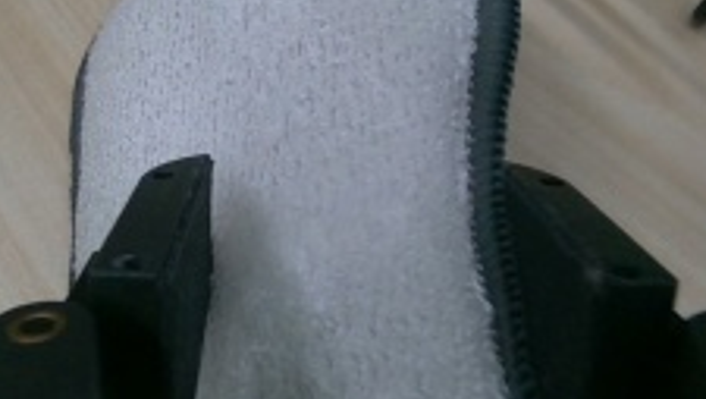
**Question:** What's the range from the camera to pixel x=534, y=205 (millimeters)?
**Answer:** Around 87 mm

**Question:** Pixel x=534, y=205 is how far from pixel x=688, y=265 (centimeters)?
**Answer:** Around 7.6 cm

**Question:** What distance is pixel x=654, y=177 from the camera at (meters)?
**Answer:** Around 0.153 m

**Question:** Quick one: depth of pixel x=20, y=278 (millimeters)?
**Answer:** Around 137 mm

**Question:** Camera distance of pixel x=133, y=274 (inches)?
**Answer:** Around 2.7 in

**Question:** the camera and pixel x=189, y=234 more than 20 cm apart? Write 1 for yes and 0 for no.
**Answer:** 0

